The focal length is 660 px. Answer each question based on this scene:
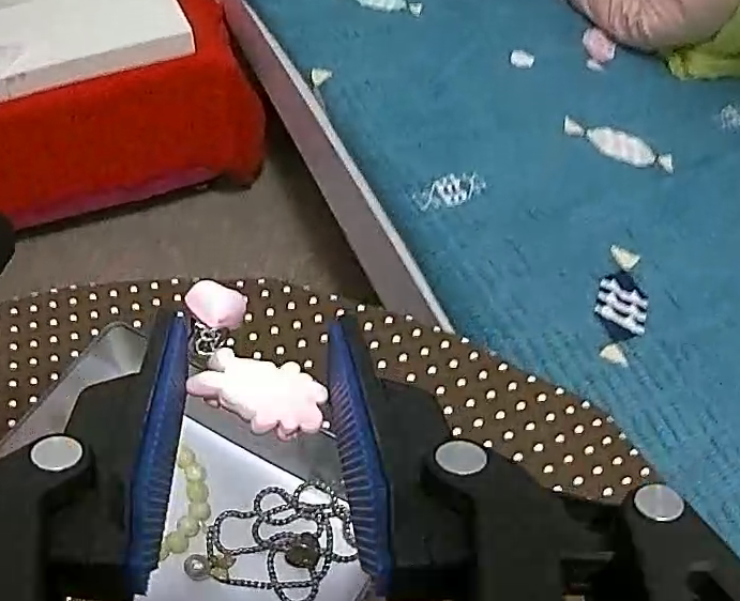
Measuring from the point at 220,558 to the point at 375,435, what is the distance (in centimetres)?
21.4

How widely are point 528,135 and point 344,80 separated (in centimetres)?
28.5

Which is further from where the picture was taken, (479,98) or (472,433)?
(479,98)

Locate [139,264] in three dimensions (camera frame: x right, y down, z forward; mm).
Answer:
(-445, -63, 1231)

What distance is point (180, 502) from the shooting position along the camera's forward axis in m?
0.28

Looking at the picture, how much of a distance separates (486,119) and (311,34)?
335mm

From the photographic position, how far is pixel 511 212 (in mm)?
800

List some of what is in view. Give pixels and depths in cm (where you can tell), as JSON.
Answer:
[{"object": "pink cloud clip", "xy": [258, 395], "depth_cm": 12.0}, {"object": "silver chain", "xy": [288, 537]}]

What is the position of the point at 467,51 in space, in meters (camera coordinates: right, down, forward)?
(0.166, -0.392, 1.007)

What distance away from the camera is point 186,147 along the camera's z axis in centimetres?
120.5

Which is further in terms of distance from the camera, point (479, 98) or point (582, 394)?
point (479, 98)

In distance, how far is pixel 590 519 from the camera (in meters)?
0.08

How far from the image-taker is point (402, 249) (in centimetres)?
79.9

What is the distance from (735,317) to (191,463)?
673mm

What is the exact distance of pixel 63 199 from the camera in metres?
1.16

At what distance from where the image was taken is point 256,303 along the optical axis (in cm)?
35.3

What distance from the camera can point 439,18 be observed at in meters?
1.06

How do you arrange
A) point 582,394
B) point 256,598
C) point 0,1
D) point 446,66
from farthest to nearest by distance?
point 0,1 > point 446,66 > point 582,394 > point 256,598
